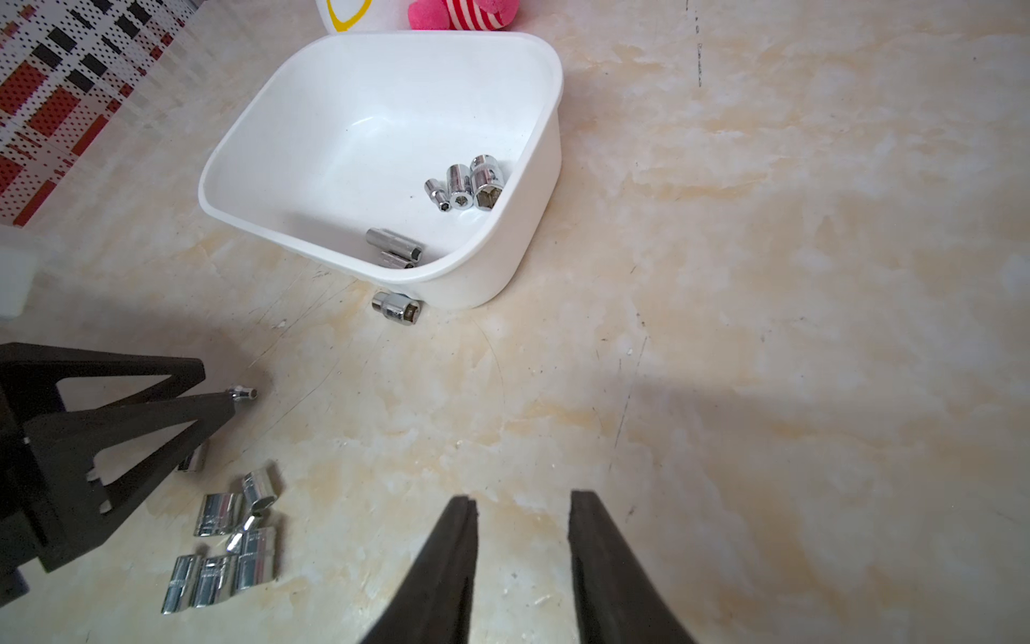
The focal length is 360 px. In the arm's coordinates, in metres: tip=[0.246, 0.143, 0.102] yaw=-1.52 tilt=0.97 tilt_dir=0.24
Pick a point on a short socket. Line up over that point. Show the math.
Short socket: at (459, 177)
Going straight down, the gripper lands at: (567, 522)
Error right in the picture ≈ -0.062 m
Error up in the picture ≈ 0.203 m
Picture right, in the arm's axes = (cos(yaw), sin(yaw)) = (cos(-1.52), sin(-1.52)) = (0.051, -0.999)
Picture up, in the arm's axes = (-sin(yaw), cos(yaw)) = (0.999, 0.051)
Move = error right * picture right + error up * picture up = -0.062 * (0.051, -0.999) + 0.203 * (0.999, 0.051) = (0.200, 0.072) m
New position = tip + move = (0.246, 0.143) + (0.200, 0.072) = (0.446, 0.215) m
Length of the move = sqrt(0.200^2 + 0.072^2) = 0.213 m
Lined up before moving (within 0.02 m)? 0.213 >= 0.02, so no
